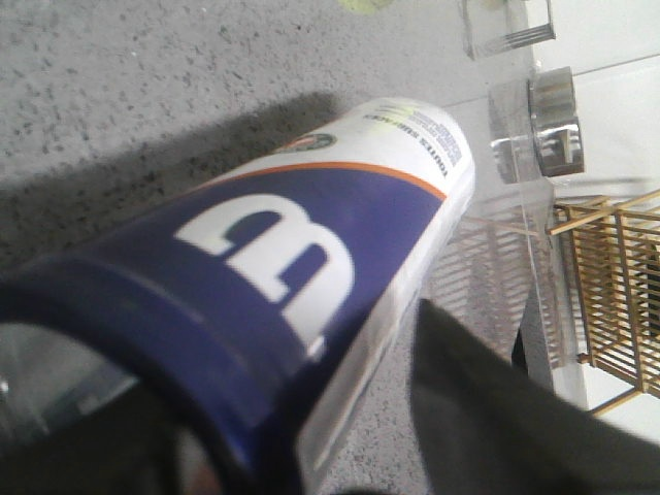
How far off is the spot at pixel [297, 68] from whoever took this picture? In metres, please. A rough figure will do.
0.25 metres

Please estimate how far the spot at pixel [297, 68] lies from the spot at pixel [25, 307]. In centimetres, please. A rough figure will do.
19 centimetres

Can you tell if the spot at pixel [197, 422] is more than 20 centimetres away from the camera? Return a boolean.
false

